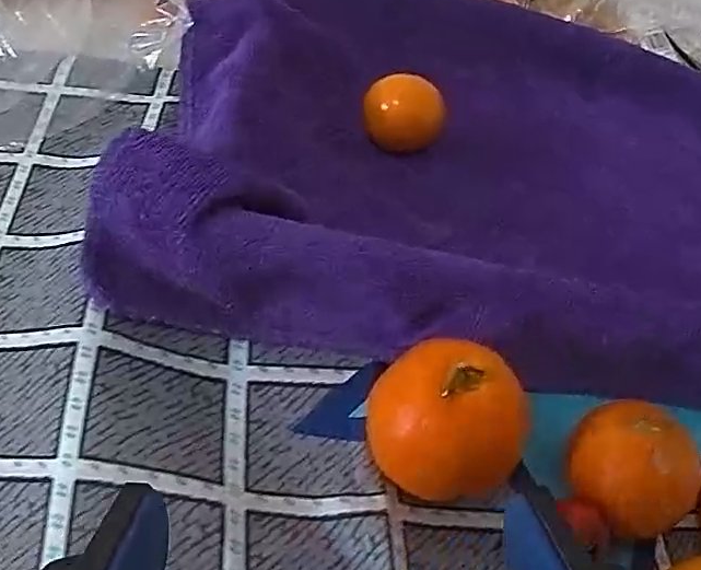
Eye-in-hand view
Need to know if pixel (441, 136) is further from the camera than pixel (276, 435). Write 1 for yes and 0 for no.
=> 1
I'm wondering how far pixel (441, 136) is from pixel (276, 435). No need to be exact.
=> Approximately 157 mm.
Is pixel (646, 434) out past 100 mm from the camera? Write 1 for yes and 0 for no.
=> 1
Estimate the distance from the camera to pixel (401, 46). No need to be exact.
=> Approximately 316 mm.
Let me know the depth of pixel (288, 554). No need to be exact.
=> Approximately 152 mm.
